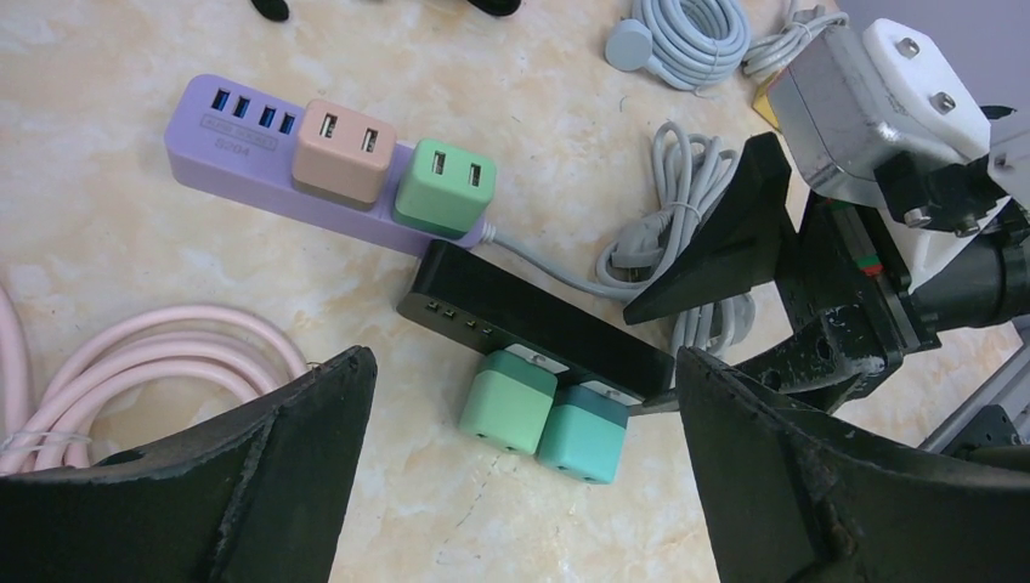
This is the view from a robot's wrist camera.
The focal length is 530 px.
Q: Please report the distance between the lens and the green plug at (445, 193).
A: 24.4 cm.
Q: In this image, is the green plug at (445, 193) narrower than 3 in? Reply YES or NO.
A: YES.
